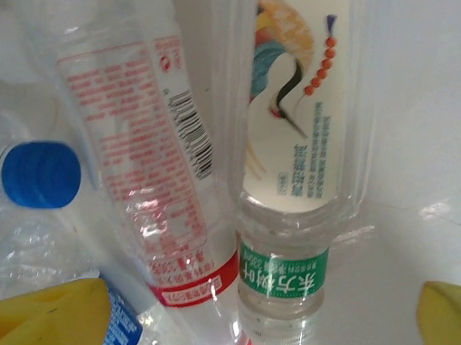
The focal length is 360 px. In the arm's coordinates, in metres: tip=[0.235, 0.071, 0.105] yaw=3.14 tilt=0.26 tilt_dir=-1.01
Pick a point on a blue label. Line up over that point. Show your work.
Blue label: at (123, 333)
Spot straight below the gripper: (278, 238)
Error right in the image ≈ -0.082 m
Error up in the image ≈ -0.071 m
Image right, in the arm's axes = (cos(yaw), sin(yaw)) = (cos(3.14), sin(3.14)) = (-1.000, 0.002)
Image up, in the arm's axes = (-sin(yaw), cos(yaw)) = (-0.002, -1.000)
Move = error right · image right + error up · image up = -0.082 · (-1.000, 0.002) + (-0.071) · (-0.002, -1.000) = (0.082, 0.071) m
Target = tip + move = (0.235, 0.071) + (0.082, 0.071) = (0.317, 0.142) m
Length of the move = √(0.082² + 0.071²) = 0.108 m
Lined up to begin with (within 0.02 m)? 0.108 ≥ 0.02, so no
